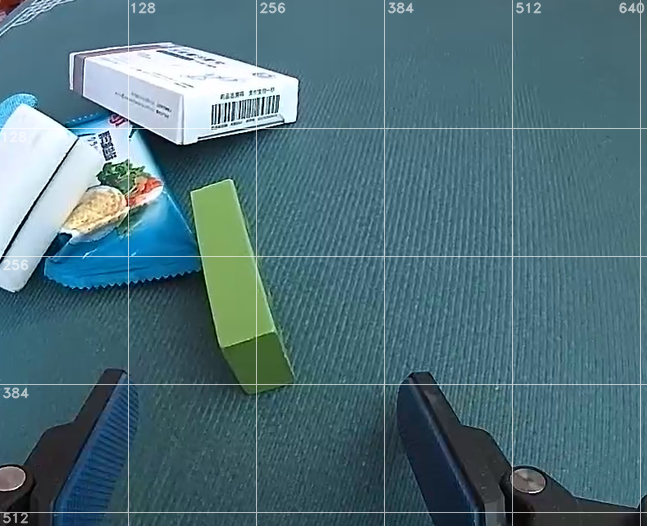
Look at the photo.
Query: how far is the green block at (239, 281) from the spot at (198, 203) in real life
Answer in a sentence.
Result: The real-world distance between the spot at (198, 203) and the green block at (239, 281) is approximately 3.5 cm.
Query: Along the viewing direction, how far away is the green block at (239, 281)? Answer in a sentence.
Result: Looking through the camera, the green block at (239, 281) is about 12.8 cm away.
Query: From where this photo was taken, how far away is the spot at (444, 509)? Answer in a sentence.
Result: Looking through the camera, the spot at (444, 509) is about 8.4 cm away.
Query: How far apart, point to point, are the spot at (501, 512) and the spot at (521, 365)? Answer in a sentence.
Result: Between the spot at (501, 512) and the spot at (521, 365), the distance is 6.8 cm.
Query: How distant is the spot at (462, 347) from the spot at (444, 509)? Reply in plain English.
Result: Straight-line distance, the spot at (444, 509) to the spot at (462, 347): 6.3 cm.
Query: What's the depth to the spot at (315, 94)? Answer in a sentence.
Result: Measured from the camera, the spot at (315, 94) is 22.9 cm away.
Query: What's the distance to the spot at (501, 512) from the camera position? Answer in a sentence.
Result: The estimated depth of the spot at (501, 512) from the camera is 7.2 cm.
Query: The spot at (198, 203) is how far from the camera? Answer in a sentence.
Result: Relative to the camera, the spot at (198, 203) sits at a depth of 14.8 cm.
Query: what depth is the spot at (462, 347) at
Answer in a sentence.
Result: The camera is separated from the spot at (462, 347) by 14.0 cm.
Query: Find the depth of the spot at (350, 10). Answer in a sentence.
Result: The distance from the camera to the spot at (350, 10) is 28.8 cm.
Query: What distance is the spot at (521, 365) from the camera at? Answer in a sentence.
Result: The photo places the spot at (521, 365) at a depth of 13.4 cm.
